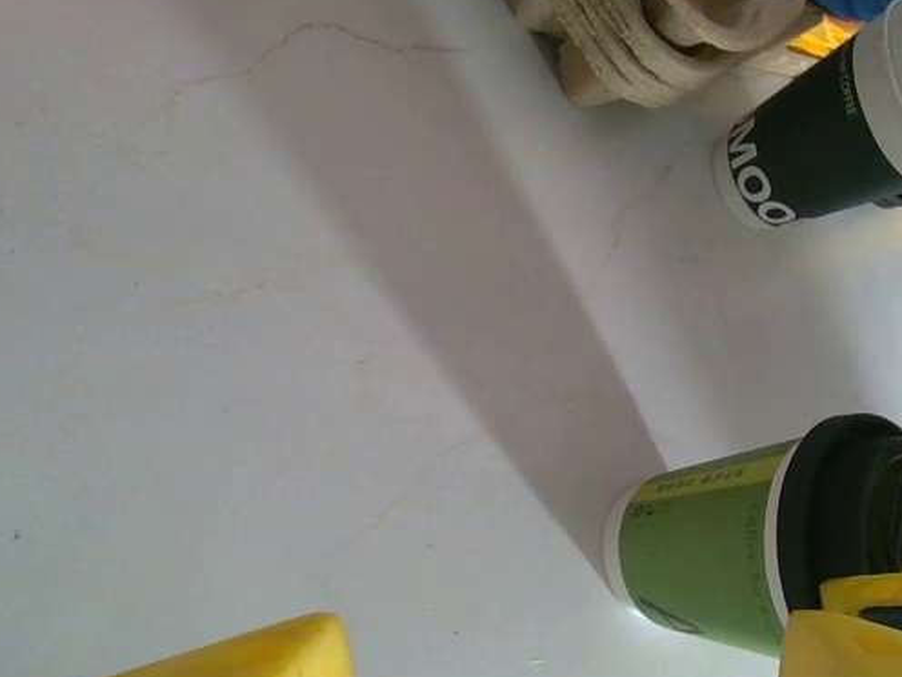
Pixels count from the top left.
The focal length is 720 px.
Is the cup at pixel (717, 550) inside 15 inches of the manipulator's finger tips? -> Yes
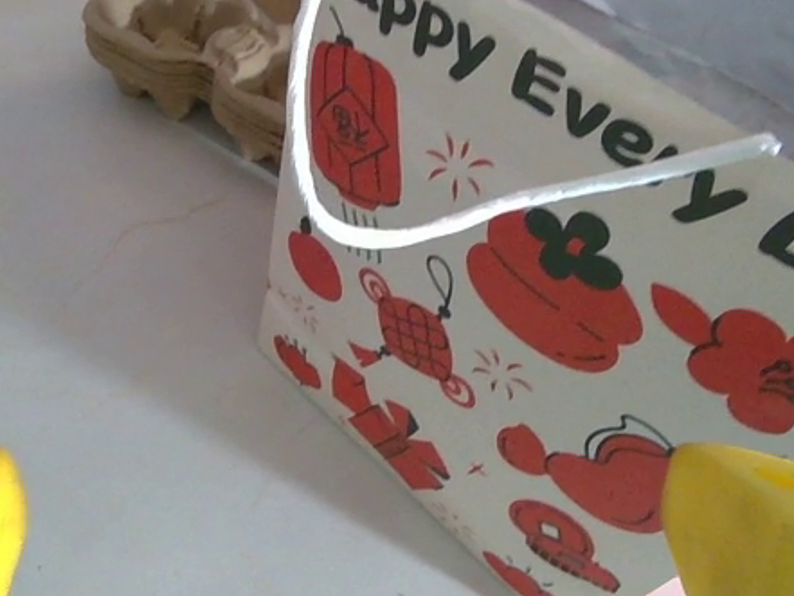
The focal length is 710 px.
Is the red-and-white paper gift bag at pixel (564, 330) inside 3 inches of the manipulator's finger tips? -> No
